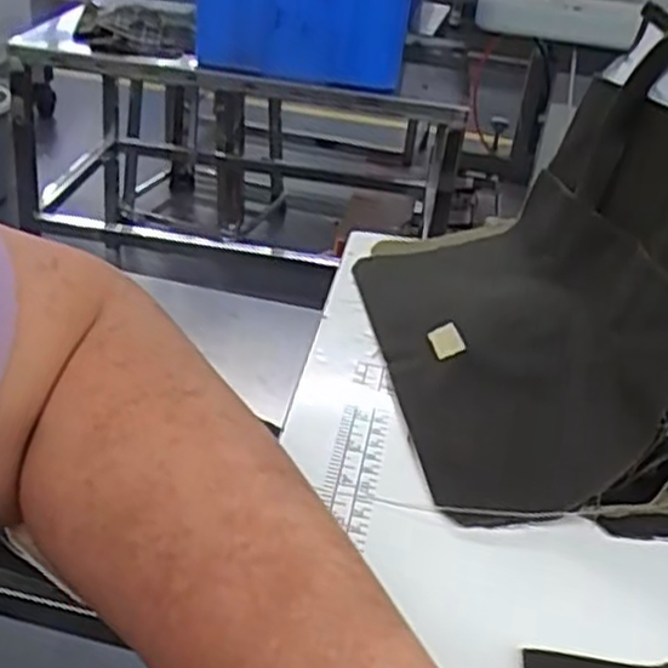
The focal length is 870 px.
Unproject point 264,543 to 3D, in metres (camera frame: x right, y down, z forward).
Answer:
(-0.020, 0.061, 0.253)

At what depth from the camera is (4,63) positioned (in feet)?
8.219

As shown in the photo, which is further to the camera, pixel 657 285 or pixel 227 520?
pixel 657 285

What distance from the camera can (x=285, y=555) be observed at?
0.253m

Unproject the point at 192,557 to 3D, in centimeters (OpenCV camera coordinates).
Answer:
(-4.1, 6.5, 25.4)

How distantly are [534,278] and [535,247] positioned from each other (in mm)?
30

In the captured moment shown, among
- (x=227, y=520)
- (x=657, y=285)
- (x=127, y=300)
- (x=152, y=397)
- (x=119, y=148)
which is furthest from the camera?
(x=119, y=148)

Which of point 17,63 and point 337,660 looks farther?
point 17,63

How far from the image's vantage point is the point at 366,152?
277.5cm

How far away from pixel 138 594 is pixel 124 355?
79mm

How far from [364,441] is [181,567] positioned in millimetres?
176

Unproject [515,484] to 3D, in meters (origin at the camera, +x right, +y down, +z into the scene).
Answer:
(0.079, 0.066, 0.382)

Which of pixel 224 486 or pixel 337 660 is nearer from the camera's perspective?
pixel 337 660

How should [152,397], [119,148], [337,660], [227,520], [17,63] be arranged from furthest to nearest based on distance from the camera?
1. [119,148]
2. [17,63]
3. [152,397]
4. [227,520]
5. [337,660]

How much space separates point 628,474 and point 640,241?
0.416 feet

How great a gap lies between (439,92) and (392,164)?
46.32 inches

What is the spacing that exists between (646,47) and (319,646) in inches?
15.98

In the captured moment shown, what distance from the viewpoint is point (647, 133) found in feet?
1.561

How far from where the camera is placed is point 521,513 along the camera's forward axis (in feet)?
1.232

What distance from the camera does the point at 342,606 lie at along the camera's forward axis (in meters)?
0.244

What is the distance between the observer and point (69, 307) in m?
0.296

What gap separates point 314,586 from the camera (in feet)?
0.810

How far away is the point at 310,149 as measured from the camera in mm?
2891
